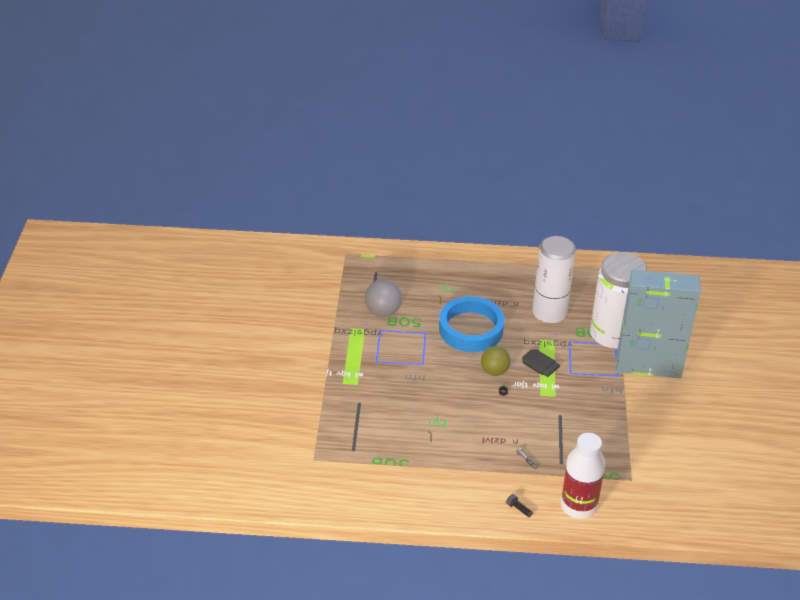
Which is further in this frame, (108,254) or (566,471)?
(108,254)

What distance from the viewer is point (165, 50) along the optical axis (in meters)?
4.183

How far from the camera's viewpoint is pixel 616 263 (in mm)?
1878

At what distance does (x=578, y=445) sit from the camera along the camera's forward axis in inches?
64.60

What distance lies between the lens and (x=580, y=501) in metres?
1.684

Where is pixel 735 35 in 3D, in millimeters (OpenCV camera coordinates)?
(1100, -867, 4306)

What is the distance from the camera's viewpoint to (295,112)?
12.908ft

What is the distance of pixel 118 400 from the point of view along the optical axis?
1.851 meters

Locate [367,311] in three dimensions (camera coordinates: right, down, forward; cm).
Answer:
(-4.9, 1.7, 199.6)

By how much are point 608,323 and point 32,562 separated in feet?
4.651

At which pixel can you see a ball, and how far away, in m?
(495, 361), 1.869 m

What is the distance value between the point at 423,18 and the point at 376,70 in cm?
35.7

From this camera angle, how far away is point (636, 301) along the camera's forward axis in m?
1.811

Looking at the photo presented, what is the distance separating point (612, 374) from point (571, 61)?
2.439 meters

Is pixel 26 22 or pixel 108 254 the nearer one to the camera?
pixel 108 254

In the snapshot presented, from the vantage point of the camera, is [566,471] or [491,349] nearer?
[566,471]

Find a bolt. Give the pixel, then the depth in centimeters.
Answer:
(518, 505), 170.8 centimeters

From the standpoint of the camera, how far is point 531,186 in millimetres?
3680

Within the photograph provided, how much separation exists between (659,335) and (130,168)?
7.285ft
